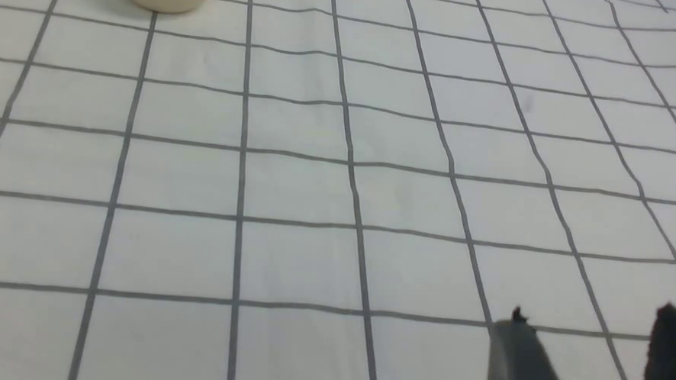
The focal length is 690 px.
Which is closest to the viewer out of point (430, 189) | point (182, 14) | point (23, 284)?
point (23, 284)

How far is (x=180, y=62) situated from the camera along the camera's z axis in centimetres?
33.3

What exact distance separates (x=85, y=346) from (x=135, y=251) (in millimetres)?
42

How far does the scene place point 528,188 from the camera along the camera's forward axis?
32.1 centimetres

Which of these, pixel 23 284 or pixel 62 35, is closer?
pixel 23 284

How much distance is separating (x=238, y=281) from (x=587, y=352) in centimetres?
13.2

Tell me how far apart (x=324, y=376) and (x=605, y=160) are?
7.77 inches

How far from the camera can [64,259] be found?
9.46 inches

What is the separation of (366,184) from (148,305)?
110 millimetres

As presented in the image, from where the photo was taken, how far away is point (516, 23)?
42.9cm

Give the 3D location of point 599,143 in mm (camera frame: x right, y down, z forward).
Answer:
(133, -24, 358)

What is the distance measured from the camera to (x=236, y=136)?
0.304 metres

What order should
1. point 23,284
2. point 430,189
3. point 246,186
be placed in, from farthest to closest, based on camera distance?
point 430,189
point 246,186
point 23,284

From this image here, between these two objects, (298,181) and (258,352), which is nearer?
(258,352)

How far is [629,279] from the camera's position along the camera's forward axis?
0.961ft

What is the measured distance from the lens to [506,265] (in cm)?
28.4

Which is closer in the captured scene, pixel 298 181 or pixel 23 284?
pixel 23 284

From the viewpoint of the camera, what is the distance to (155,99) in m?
0.310

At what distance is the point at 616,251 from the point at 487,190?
0.196 feet

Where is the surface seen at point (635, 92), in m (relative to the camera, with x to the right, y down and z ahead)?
(0.168, -0.055, 0.400)

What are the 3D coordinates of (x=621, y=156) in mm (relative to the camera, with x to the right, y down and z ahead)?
(142, -17, 354)

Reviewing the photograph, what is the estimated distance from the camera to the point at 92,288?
0.235 metres

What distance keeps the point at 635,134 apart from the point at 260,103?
19.8cm
